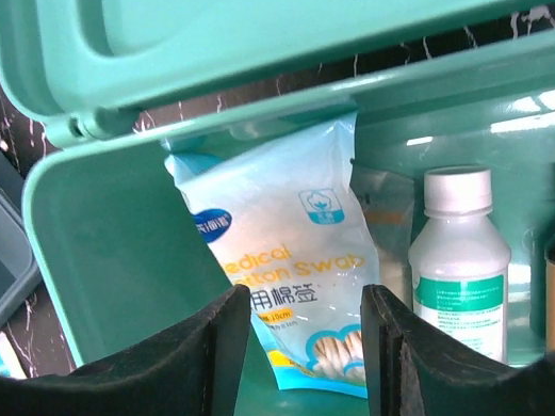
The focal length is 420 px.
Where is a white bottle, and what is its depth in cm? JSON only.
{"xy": [460, 256], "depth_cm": 17.7}
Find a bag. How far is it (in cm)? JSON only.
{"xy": [276, 209], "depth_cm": 16.2}
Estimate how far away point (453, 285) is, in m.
0.179
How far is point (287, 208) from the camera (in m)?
0.161
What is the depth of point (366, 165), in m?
0.219
